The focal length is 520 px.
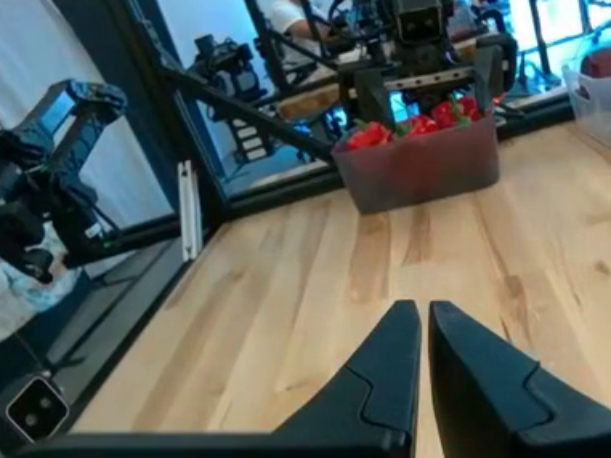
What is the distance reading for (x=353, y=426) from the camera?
0.194 ft

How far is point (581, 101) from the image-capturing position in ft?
2.04

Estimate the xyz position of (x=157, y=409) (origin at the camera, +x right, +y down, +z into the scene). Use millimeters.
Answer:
(-116, 145, 436)

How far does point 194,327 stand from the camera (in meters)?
0.54

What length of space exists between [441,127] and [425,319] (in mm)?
271

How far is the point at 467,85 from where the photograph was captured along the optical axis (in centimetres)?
55.5

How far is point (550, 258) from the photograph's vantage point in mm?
403

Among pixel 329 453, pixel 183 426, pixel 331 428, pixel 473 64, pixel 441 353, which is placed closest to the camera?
pixel 329 453

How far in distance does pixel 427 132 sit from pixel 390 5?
0.455 ft

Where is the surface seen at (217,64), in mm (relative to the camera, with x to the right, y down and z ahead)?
(-381, -735, 2442)

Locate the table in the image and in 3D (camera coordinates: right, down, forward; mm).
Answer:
[515, 260], at (178, 26, 422)

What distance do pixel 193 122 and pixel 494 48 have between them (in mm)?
463

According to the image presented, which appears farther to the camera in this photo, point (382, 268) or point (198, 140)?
point (198, 140)

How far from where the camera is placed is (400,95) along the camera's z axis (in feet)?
1.90

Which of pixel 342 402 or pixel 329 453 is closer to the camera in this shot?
pixel 329 453

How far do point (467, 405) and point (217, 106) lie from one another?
791mm

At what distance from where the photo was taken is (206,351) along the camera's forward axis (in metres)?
0.49

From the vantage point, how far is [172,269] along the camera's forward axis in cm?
72.5
